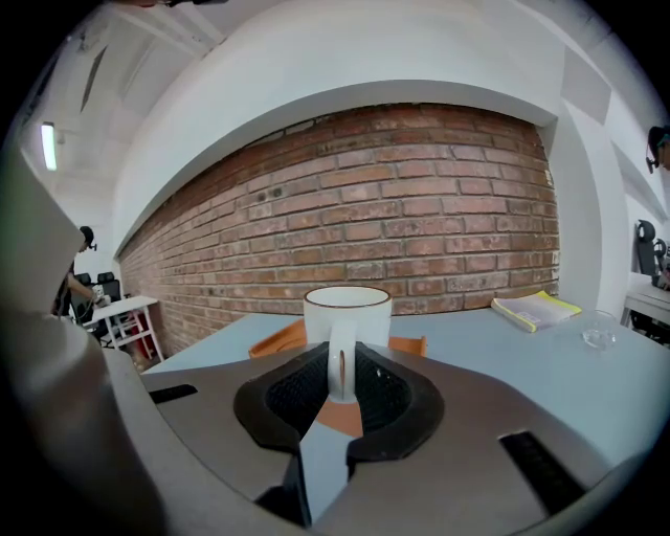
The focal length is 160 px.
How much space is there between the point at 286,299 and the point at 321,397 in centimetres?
48.1

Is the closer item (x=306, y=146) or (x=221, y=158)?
(x=306, y=146)

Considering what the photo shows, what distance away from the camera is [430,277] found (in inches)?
16.37

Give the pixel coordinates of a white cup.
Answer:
[347, 309]

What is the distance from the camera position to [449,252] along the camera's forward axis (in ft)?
1.30

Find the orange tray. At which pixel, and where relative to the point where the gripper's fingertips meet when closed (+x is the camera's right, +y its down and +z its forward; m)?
[277, 338], offset (-0.098, 0.071, 0.141)

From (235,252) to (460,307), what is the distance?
0.82m

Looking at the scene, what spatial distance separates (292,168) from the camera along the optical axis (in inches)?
18.63

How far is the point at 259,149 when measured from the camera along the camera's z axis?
493mm

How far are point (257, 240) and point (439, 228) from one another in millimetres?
598

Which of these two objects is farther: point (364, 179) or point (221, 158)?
point (221, 158)

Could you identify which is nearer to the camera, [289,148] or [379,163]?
[379,163]

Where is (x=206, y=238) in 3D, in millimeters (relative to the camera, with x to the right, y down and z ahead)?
(-620, -132, 609)

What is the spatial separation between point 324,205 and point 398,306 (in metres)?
0.38

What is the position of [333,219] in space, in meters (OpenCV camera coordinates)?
(-0.017, -0.141, 0.463)

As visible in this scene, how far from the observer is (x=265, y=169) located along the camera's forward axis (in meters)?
0.50

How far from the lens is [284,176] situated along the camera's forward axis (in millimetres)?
484

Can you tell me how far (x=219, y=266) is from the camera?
23.72 inches

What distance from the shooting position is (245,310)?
0.59 metres
